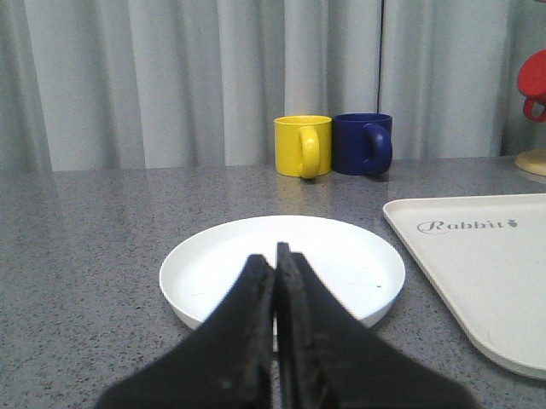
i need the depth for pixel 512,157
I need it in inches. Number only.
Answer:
27.1
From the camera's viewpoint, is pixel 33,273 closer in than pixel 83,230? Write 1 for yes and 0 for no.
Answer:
1
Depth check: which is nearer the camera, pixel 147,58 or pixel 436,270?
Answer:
pixel 436,270
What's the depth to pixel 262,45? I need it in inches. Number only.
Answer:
26.5
